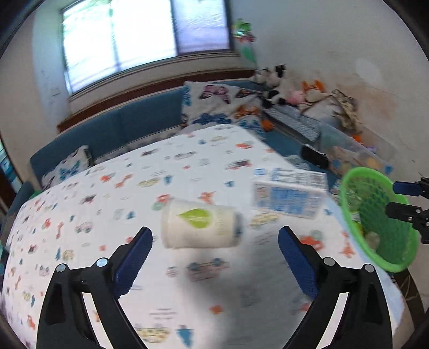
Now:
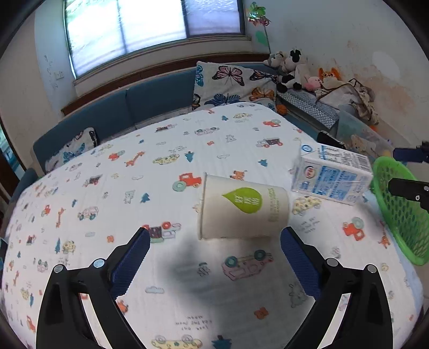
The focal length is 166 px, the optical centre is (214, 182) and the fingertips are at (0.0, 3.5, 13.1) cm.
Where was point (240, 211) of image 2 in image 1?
[192, 227]
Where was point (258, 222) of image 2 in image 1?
[209, 236]
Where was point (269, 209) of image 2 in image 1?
[216, 225]
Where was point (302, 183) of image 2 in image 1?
[258, 202]
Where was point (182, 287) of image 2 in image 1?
[156, 286]
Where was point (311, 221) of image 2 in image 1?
[266, 234]
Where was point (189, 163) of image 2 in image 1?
[167, 186]
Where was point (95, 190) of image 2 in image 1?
[90, 208]
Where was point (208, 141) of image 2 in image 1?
[185, 165]
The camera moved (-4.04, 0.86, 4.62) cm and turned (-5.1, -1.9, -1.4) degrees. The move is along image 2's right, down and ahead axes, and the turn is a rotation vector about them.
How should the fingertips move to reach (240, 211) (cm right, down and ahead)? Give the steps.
Same point in image 1: (192, 227)
Lens distortion: small
Corrected for the turn = (192, 227) rotated by (5.1, 1.9, 1.4) degrees = (197, 211)
Disparity in x = 197 - 240 = -43 px
Pixels from centre = 197 - 214 = -17 px
Depth = (focal length * move right - pixels from centre * move ahead) / disparity = (166 * (-4.04) - (-17) * 4.62) / (-43) = (-670.64 - (-78.54)) / (-43) = -592.1 / (-43) = 13.8 cm
Right of the camera = (x - centre x) * depth / focal length = (240 - 214) * 13.8 / 166 = 2.2 cm
Down from the camera = (y - centre y) * depth / focal length = (211 - 182) * 13.8 / 166 = 2.4 cm
From the fingertips = (right, down, depth) - fingertips = (2.2, 2.4, 13.8) - (0.0, 3.5, 13.1) = (2.2, -1.1, 0.7) cm
If I closed now, would that point be between the fingertips? maybe
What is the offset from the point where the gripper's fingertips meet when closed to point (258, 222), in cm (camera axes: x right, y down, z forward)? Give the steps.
Same point in image 1: (209, 236)
Lens distortion: small
Corrected for the turn = (209, 236) rotated by (5.1, 1.9, 1.4) degrees = (213, 220)
Disparity in x = 213 - 258 = -45 px
Pixels from centre = 213 - 214 = -1 px
Depth = (focal length * move right - pixels from centre * move ahead) / disparity = (166 * (-4.04) - (-1) * 4.62) / (-45) = (-670.64 - (-4.62)) / (-45) = -666.02 / (-45) = 14.8 cm
Right of the camera ≈ 4.2 cm
Down from the camera ≈ 3.7 cm
From the fingertips = (right, down, depth) - fingertips = (4.2, 3.7, 14.8) - (0.0, 3.5, 13.1) = (4.2, 0.2, 1.7) cm
If I closed now, would that point be between the fingertips? no
